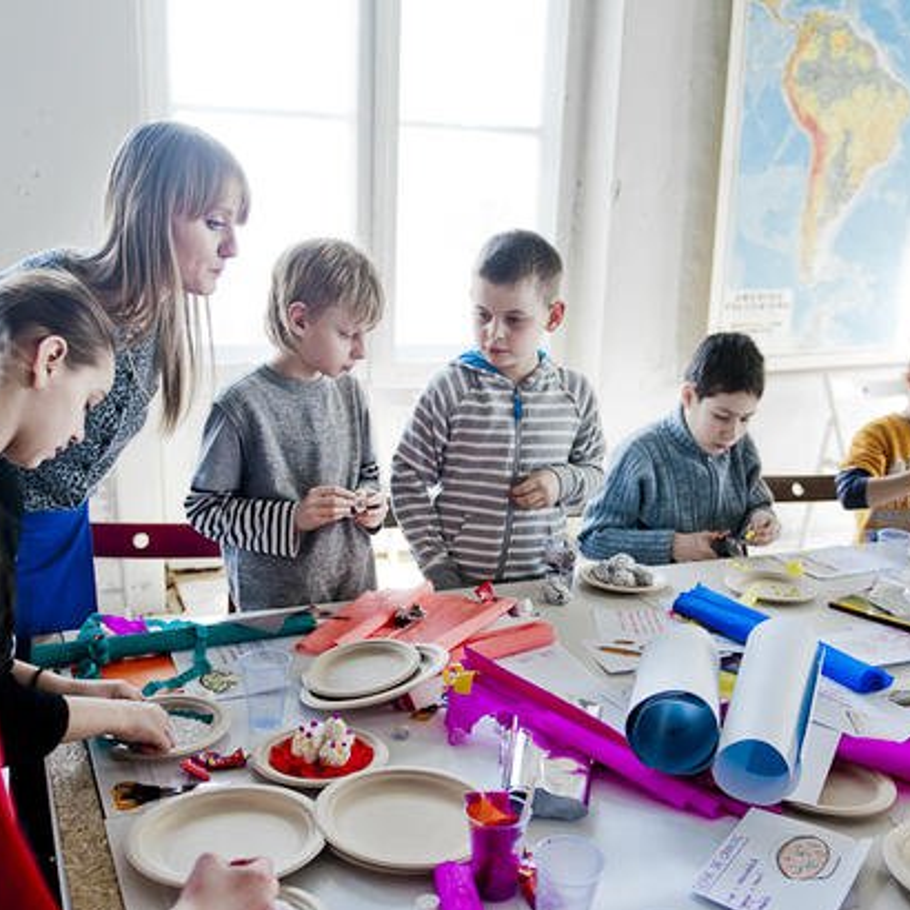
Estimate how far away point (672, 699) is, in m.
1.281
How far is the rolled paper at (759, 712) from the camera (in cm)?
125.9
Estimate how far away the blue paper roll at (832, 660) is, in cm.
181.5
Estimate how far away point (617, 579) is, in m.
2.012
